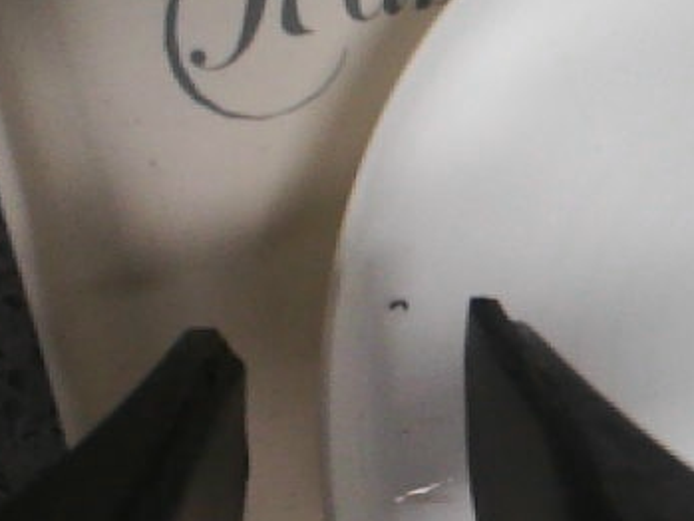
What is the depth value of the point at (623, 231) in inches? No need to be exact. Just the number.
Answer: 7
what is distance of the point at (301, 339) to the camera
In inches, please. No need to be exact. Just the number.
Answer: 6
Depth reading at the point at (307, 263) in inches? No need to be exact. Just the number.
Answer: 6
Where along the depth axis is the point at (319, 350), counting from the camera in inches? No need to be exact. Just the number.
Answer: 6
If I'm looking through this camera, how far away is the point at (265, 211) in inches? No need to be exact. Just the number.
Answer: 6
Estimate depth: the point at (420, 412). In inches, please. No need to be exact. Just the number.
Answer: 6
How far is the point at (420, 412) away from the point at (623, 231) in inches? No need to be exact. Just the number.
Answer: 2
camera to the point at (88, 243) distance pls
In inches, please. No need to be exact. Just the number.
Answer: 6
